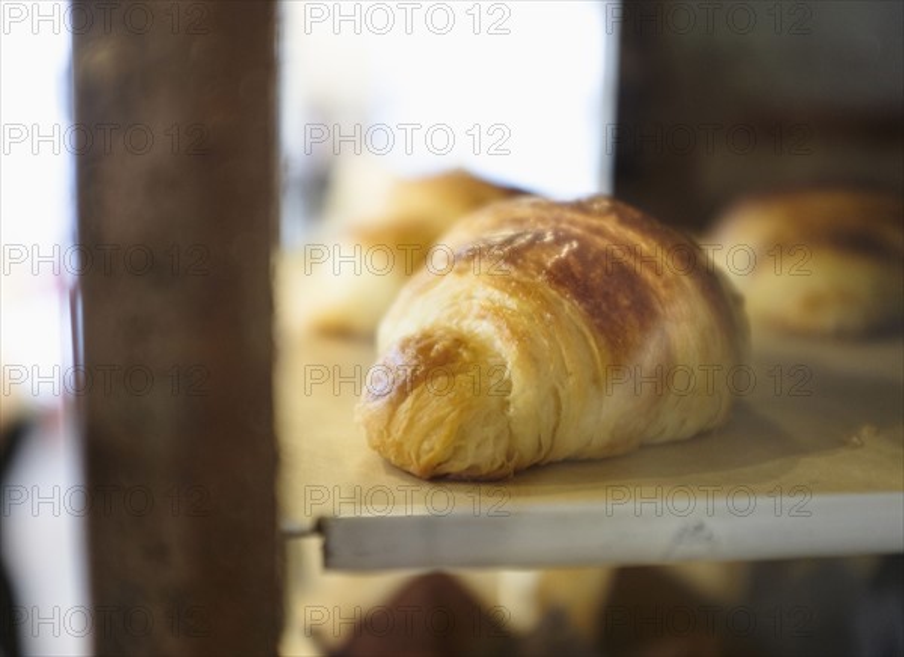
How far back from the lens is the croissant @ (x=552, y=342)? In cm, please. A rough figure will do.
It's 42 cm away.
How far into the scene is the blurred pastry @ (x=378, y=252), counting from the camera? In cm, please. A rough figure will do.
It's roughly 57 cm from the lens.
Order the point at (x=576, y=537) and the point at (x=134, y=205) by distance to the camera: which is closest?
Looks like the point at (x=134, y=205).
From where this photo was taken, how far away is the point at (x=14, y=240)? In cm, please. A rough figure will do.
Maybe 38 cm.
